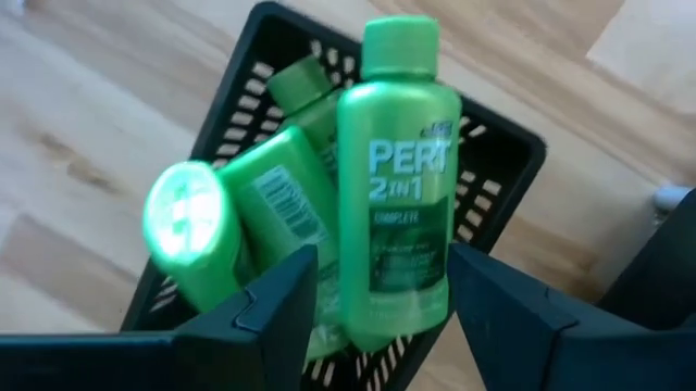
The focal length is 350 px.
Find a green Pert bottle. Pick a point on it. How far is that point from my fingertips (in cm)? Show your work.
Where the fingertips would meet: at (388, 254), depth ~ 10.9 cm
Green Pert bottle: at (399, 110), depth ~ 9.2 cm
Ahead = object depth - fingertip depth = 9.2 - 10.9 = -1.7 cm
Right of the fingertips ~ 0.1 cm
Down from the fingertips ~ -4.1 cm
Distance = sqrt(ahead**2 + right**2 + down**2) = sqrt((-1.7)**2 + 0.1**2 + (-4.1)**2) = 4.4 cm
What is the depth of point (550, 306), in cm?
6.6
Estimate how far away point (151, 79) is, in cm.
17.9
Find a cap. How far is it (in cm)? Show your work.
Location: (402, 37)
Opposite edges: (362, 47), (438, 44)
Apparent span = sqrt((438 - 362)**2 + (47 - 44)**2) = 76 px
Physical span ~ 2.1 cm
Distance = focal length * physical span / apparent span = 350 * 2.1 / 76 = 9.7 cm
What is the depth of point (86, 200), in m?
0.192
